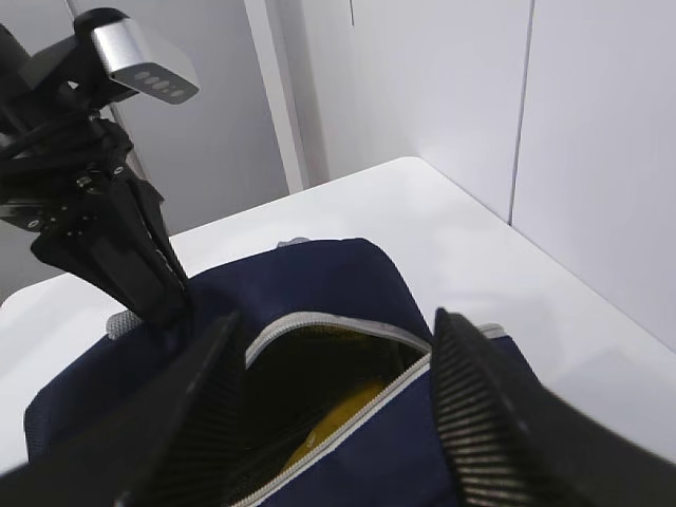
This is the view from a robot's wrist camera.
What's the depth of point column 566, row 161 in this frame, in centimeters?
50.1 cm.
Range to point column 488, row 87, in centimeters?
56.7 cm.
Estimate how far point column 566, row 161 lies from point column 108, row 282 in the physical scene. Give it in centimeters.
41.9 cm.
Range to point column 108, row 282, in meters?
0.280 m.
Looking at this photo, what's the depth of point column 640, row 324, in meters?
0.496 m.
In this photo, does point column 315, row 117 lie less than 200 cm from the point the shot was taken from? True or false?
True.
